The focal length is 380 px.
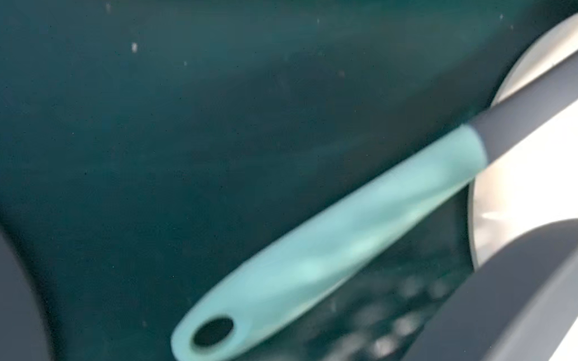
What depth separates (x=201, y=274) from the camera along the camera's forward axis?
11.7cm

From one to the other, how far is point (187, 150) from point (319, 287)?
2.16 inches

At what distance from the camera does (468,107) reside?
131 millimetres

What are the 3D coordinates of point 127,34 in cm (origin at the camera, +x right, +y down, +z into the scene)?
(-4.2, -3.5, 11.7)

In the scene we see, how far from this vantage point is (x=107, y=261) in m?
0.114

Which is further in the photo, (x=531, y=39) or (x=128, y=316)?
(x=531, y=39)

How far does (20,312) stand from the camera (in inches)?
4.22

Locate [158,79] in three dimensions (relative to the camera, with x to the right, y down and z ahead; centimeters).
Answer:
(-3.5, -2.5, 11.7)

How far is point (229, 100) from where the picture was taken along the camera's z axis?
120 mm

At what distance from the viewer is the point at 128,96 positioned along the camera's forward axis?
11.6 centimetres

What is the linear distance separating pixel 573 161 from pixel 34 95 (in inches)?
6.86

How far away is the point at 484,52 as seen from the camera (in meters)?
0.132

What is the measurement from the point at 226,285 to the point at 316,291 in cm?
2.8

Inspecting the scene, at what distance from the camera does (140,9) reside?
0.117m

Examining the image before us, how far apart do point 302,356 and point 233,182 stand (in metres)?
0.058

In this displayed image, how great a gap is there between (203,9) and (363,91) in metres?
0.051

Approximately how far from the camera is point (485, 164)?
0.391ft

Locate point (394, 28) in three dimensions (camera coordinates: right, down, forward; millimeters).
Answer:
(35, -45, 127)

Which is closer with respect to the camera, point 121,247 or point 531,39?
point 121,247

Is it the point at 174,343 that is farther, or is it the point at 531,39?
the point at 531,39

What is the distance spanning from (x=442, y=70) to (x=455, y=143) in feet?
0.085
